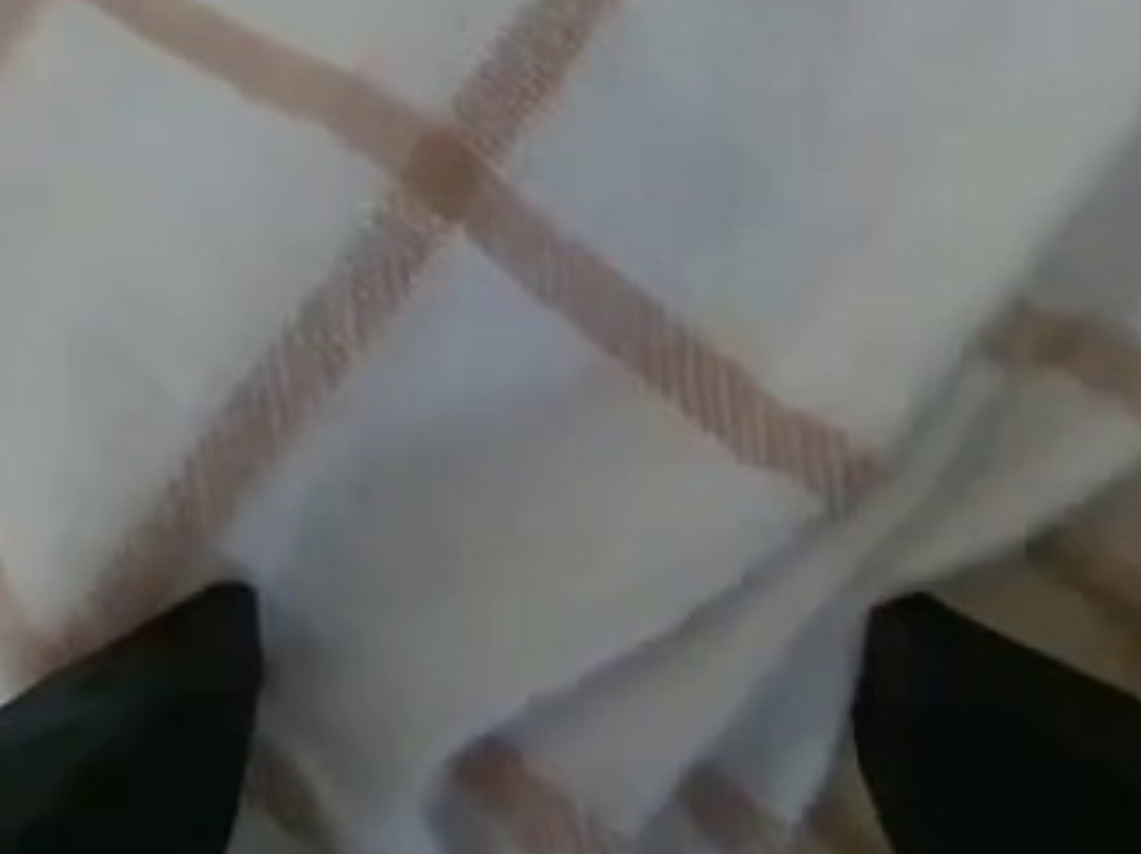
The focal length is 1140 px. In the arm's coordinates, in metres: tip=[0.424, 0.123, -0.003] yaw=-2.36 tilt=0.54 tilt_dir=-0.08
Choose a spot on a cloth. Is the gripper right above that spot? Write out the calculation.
Cloth: at (516, 225)
Spot straight below the gripper: (573, 635)
Gap right in the image ≈ -0.004 m
Gap up in the image ≈ 0.040 m
Image right, in the arm's axes = (cos(yaw), sin(yaw)) = (cos(-2.36), sin(-2.36)) = (-0.710, -0.704)
Image up, in the arm's axes = (-sin(yaw), cos(yaw)) = (0.704, -0.710)
Move = gap right · image right + gap up · image up = -0.004 · (-0.710, -0.704) + 0.040 · (0.704, -0.710) = (0.031, -0.026) m
Goal = tip + move = (0.424, 0.123) + (0.031, -0.026) = (0.455, 0.097) m
Distance to move = √(0.031² + (-0.026)²) = 0.040 m
Lined up (within 0.02 m)? 0.040 ≥ 0.02, so no
